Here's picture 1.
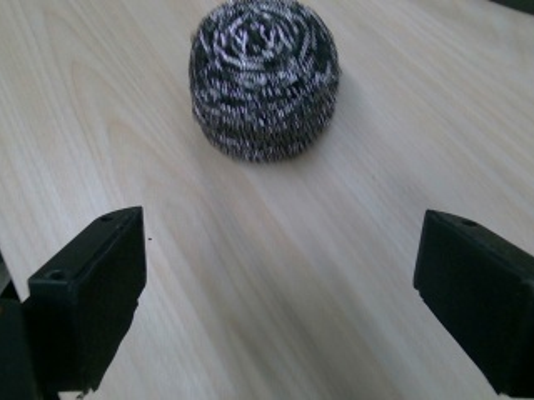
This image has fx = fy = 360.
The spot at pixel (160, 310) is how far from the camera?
140 millimeters

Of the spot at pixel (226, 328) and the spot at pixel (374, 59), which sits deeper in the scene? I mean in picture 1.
the spot at pixel (374, 59)

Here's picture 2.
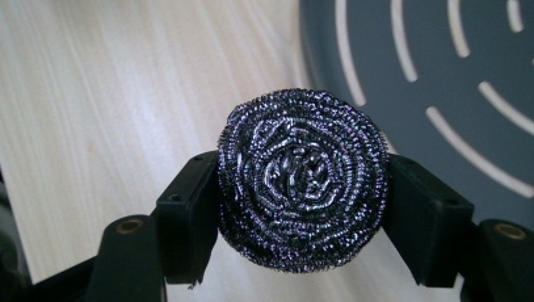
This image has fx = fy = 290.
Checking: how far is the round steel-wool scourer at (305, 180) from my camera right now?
72 millimeters

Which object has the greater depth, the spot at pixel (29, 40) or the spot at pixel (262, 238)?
the spot at pixel (29, 40)

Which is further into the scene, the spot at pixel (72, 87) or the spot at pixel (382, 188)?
the spot at pixel (72, 87)

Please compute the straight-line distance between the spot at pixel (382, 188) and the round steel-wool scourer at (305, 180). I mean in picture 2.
21 millimeters

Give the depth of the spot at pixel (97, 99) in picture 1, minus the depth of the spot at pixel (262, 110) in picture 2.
93 millimeters

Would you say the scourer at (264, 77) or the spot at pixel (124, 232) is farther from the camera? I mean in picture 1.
the scourer at (264, 77)

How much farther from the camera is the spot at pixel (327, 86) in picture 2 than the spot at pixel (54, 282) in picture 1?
142 millimeters

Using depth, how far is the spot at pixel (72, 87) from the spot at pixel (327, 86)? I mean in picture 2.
193 millimeters

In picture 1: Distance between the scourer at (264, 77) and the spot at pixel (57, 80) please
116 millimeters

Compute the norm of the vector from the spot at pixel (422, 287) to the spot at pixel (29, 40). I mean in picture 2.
343 millimeters

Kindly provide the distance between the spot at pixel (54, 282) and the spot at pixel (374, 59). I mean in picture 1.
159 millimeters

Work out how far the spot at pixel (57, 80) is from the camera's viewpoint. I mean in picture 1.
173 millimeters

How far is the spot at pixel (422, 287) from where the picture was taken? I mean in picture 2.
184 millimeters

